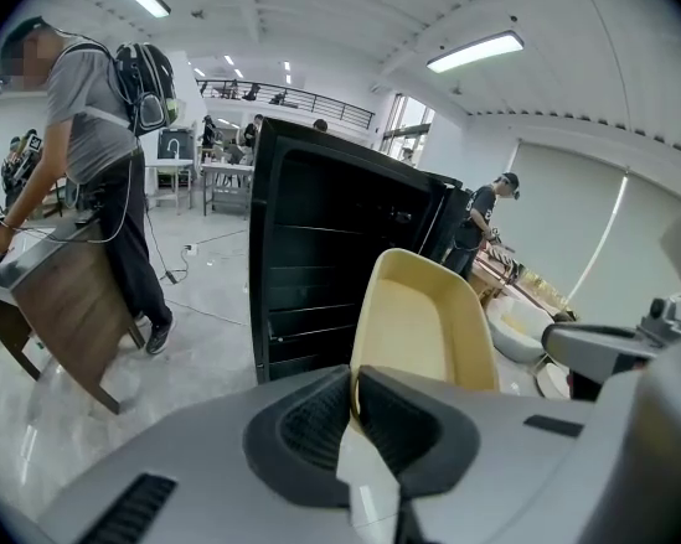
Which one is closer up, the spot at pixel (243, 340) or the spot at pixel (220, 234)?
spot at pixel (243, 340)
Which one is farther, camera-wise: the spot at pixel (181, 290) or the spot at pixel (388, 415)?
spot at pixel (181, 290)
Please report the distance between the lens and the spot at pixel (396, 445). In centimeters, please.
6.9
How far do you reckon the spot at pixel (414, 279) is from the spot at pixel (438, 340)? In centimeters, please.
6.7
